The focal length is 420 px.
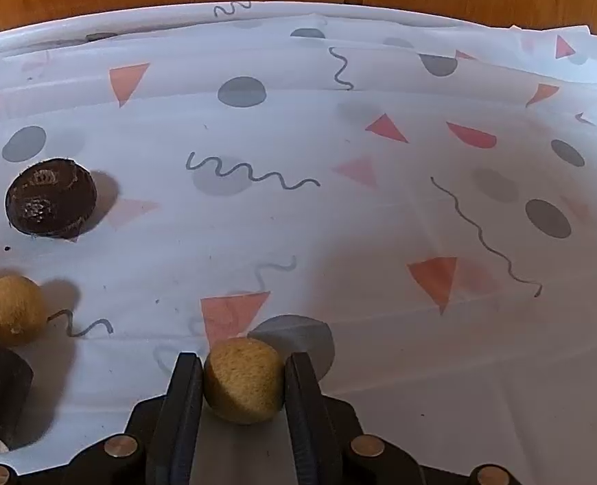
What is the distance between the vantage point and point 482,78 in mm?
270

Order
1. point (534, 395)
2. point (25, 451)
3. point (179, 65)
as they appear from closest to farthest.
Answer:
point (25, 451), point (534, 395), point (179, 65)

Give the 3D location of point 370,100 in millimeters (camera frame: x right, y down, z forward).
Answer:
(48, -91, 259)

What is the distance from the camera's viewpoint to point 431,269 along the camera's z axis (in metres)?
0.169

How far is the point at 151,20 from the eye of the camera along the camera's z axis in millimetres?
321

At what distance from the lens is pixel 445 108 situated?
0.267 metres

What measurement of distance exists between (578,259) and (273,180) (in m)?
0.164

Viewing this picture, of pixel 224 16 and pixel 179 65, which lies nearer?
pixel 179 65

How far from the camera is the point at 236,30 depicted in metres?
0.323

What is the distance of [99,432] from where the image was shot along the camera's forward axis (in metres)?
0.107

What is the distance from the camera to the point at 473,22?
393 mm

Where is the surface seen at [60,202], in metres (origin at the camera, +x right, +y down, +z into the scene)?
(-0.099, -0.017, 0.156)

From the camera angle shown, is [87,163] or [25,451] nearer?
[25,451]

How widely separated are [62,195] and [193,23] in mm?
246

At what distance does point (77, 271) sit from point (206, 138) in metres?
0.105

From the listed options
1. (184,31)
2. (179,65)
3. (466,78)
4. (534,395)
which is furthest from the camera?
(184,31)

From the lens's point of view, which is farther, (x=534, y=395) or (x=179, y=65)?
(x=179, y=65)

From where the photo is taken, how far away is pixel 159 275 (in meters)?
0.155

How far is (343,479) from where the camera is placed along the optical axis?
0.239 ft

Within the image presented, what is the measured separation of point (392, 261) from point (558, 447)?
100 millimetres

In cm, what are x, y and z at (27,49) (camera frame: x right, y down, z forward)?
(-24.3, -18.3, 30.0)

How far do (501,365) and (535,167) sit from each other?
0.160 meters

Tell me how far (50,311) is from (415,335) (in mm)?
135
